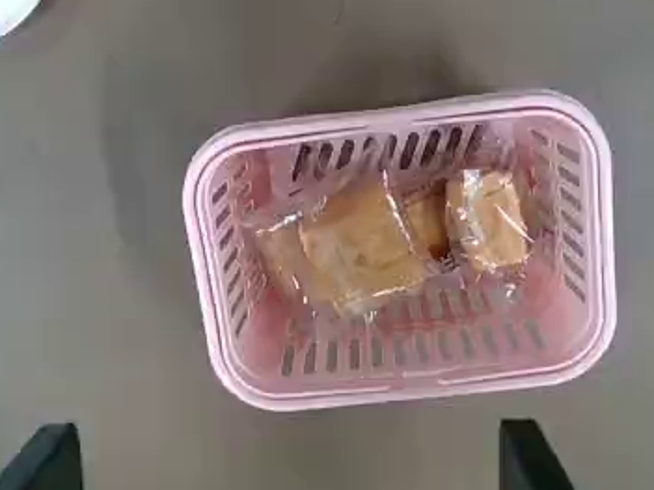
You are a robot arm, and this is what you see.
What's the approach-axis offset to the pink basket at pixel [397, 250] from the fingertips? 340 millimeters
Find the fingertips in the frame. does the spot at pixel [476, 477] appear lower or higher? lower
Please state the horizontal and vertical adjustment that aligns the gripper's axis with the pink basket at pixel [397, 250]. 50 millimeters right / 38 millimeters down
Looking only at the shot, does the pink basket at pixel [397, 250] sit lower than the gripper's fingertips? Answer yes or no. no
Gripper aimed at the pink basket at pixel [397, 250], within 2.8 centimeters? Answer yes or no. no
